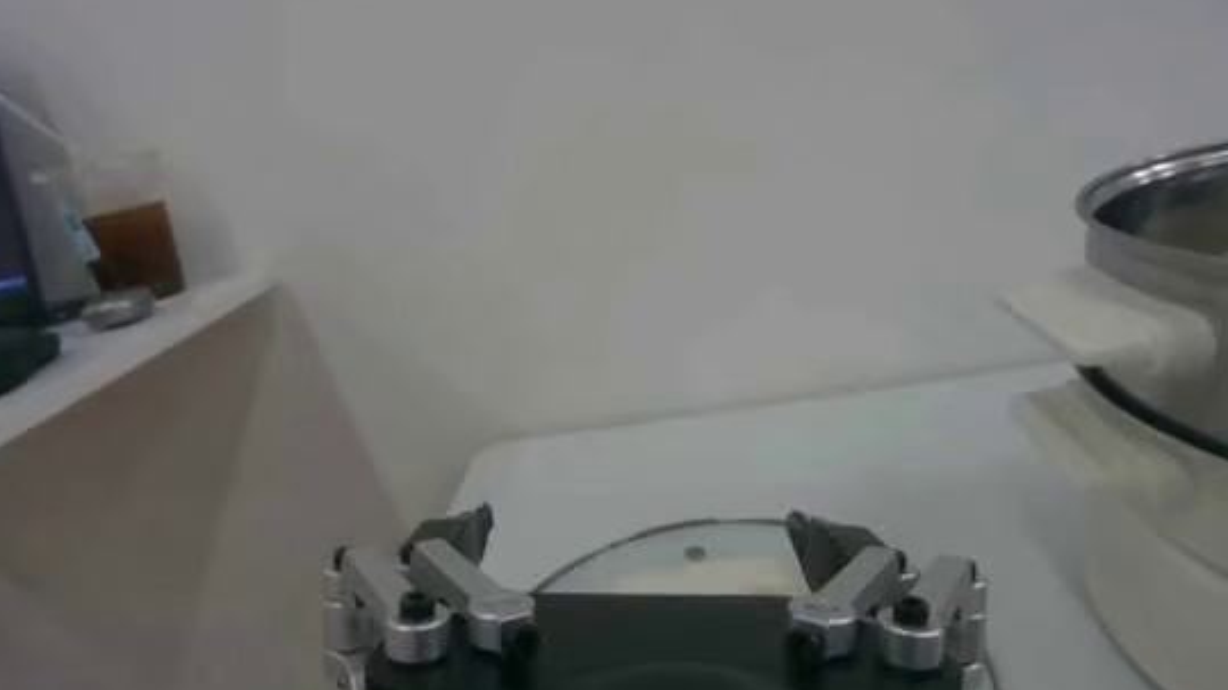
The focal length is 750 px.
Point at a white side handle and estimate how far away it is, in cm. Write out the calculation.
Location: (1108, 324)
Edge pixels: (1022, 290), (1204, 367)
Size in the image = √((1204 − 1022)² + (367 − 290)²) = 198 px
True size ≈ 7.6 cm
Depth = focal length × true size / size in the image = 750 × 7.6 / 198 = 28.8 cm
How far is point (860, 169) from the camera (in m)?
0.64
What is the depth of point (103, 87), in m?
0.67
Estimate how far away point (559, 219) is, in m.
0.67
